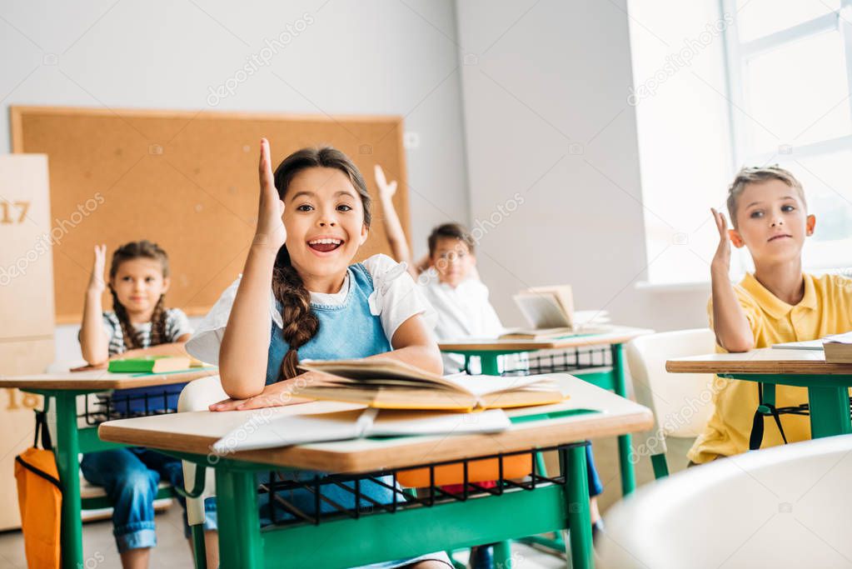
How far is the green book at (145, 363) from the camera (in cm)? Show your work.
Endpoints: (107, 366), (192, 364)
True size: about 24.2 cm
Size in the image = sqrt((192 - 107)^2 + (366 - 364)^2) = 85 px
Focal length: about 810 px
Depth = focal length * true size / size in the image = 810 * 24.2 / 85 = 230.6 cm
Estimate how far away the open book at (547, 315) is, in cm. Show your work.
Endpoints: (505, 334), (597, 324)
True size: about 32.7 cm
Size in the image = sqrt((597 - 505)^2 + (334 - 324)^2) = 93 px
Depth = focal length * true size / size in the image = 810 * 32.7 / 93 = 284.8 cm
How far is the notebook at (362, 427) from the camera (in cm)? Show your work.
Endpoints: (218, 440), (509, 418)
True size: about 30.5 cm
Size in the image = sqrt((509 - 218)^2 + (440 - 418)^2) = 292 px
Depth = focal length * true size / size in the image = 810 * 30.5 / 292 = 84.6 cm
